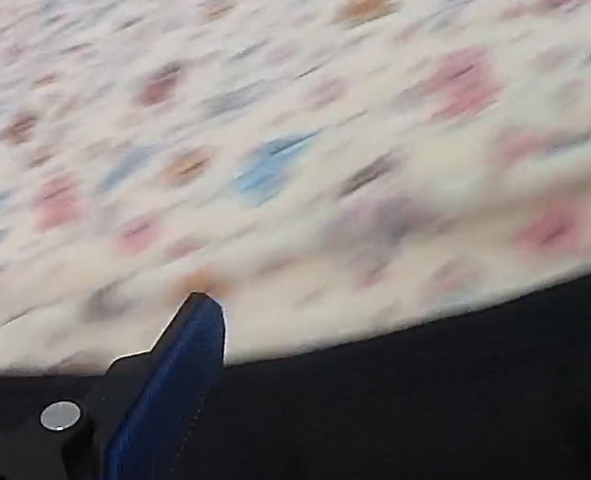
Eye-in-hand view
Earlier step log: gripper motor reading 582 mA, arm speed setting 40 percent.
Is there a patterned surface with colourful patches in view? Yes, a pale surface with colourful patches fills much of the view.
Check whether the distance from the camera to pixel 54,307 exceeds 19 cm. yep
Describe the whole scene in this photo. A cream surface with blurry pink, blue, orange and grey patches fills the upper part of the photo. Below it is a plain, very dark area. A black and blue gripper finger with a round silvery fastener reaches up from the lower left.
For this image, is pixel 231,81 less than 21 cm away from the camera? nope
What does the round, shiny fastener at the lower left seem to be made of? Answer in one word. Metal
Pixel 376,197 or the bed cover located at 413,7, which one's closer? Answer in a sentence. Measured from the camera, the closer of the bed cover located at 413,7 and pixel 376,197 is pixel 376,197.
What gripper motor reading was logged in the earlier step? 582 mA
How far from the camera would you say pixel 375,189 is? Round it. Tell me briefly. Along the camera's viewing axis, pixel 375,189 is 23 cm out.
